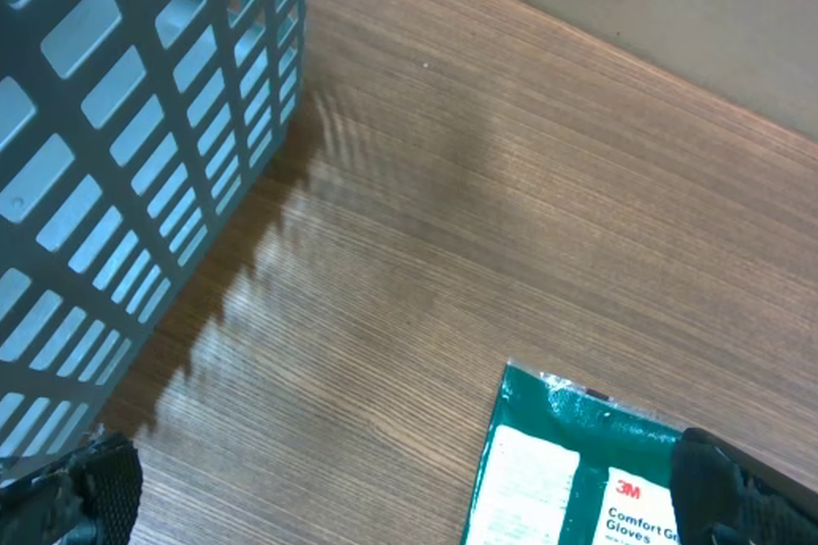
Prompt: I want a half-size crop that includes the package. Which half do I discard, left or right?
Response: left

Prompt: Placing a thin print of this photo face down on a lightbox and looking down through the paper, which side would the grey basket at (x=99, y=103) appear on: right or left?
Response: right

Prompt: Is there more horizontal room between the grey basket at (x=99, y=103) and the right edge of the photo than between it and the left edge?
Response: yes

